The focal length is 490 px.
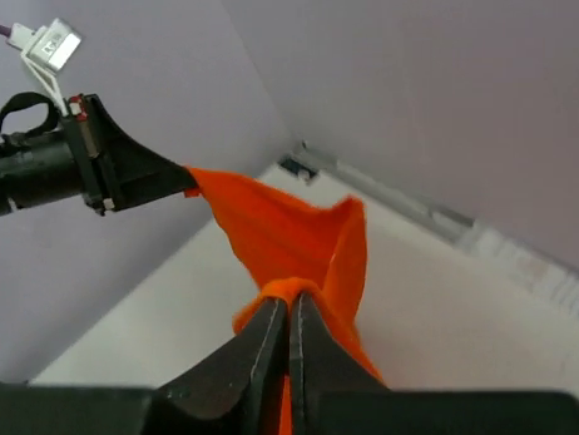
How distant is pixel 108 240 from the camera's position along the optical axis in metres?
0.93

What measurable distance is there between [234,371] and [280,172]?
916 mm

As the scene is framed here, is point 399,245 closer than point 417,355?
No

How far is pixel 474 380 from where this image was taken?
58.7cm

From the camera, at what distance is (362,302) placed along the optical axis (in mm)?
723

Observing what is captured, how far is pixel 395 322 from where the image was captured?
680 millimetres

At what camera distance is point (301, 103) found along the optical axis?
3.040ft

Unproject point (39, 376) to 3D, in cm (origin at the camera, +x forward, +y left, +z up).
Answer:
(89.0, 45.3, -28.9)

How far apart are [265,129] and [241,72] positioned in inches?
5.18

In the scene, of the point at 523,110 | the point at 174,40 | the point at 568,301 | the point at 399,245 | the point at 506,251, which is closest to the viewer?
the point at 523,110

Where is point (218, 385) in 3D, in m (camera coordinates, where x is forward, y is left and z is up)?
(0.077, 0.011, -0.027)

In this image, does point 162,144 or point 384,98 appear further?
point 162,144

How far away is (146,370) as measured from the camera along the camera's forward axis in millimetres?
802

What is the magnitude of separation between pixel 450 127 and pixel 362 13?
0.590 feet

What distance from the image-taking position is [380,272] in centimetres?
74.6

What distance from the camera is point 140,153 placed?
1.465 feet

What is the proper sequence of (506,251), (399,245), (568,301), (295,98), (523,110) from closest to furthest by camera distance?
(523,110) → (568,301) → (506,251) → (399,245) → (295,98)

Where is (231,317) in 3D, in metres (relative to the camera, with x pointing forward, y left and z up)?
(0.802, 0.095, -0.165)

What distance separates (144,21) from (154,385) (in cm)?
57.6

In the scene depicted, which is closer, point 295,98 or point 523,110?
point 523,110

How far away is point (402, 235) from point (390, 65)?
0.27 m

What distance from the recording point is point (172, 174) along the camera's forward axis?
1.526ft

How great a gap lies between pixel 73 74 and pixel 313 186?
0.43 m
